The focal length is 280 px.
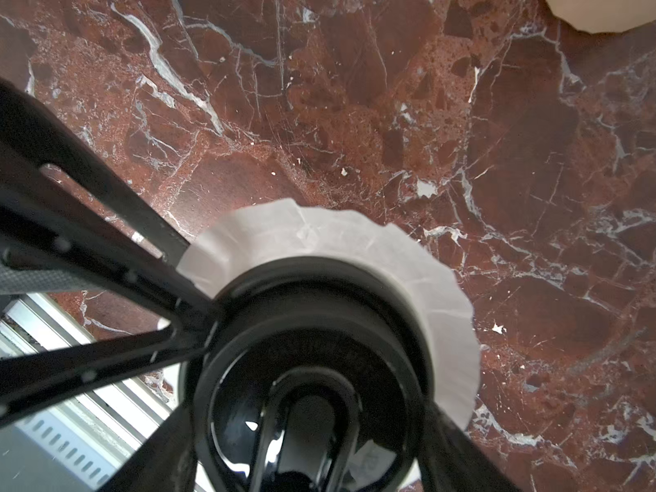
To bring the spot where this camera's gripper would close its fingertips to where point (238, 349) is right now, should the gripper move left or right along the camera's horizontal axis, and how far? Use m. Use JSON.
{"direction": "left", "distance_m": 0.018}

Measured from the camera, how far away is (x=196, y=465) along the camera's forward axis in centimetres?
8.3

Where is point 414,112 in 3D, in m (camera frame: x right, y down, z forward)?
(0.076, -0.111, 0.254)

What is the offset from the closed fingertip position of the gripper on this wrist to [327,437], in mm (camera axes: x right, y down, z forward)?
(7, 1, -14)

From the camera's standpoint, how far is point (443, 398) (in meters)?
0.101

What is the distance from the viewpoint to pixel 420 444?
0.091 meters

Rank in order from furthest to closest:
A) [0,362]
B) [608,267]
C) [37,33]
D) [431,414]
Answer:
1. [608,267]
2. [37,33]
3. [431,414]
4. [0,362]

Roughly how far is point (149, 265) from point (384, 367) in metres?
0.069

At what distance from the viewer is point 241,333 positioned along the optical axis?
0.076 meters

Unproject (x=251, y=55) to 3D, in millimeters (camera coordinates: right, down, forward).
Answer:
(-66, -152, 232)

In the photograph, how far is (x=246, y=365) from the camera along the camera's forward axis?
0.078m

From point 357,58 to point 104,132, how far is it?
23.1 cm

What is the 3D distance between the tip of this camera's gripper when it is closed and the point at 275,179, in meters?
0.196

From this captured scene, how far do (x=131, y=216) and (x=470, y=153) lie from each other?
0.272 metres

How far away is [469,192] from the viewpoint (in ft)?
0.893

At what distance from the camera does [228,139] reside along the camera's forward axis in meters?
0.242

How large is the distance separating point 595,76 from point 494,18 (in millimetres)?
104

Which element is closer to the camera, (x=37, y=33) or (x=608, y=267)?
(x=37, y=33)

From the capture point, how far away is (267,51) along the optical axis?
233 millimetres

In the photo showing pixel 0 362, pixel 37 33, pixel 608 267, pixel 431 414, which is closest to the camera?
pixel 0 362

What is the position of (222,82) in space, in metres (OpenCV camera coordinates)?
(-0.093, -0.133, 0.233)

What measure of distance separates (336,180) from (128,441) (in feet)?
1.115

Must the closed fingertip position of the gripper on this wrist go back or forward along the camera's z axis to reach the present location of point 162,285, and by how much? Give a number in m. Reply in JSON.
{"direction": "back", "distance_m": 0.027}

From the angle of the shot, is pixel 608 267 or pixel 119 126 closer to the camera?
pixel 119 126

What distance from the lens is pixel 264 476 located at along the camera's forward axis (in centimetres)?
7.9

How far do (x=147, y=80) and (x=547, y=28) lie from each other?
13.58 inches

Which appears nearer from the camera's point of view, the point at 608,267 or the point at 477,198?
the point at 477,198
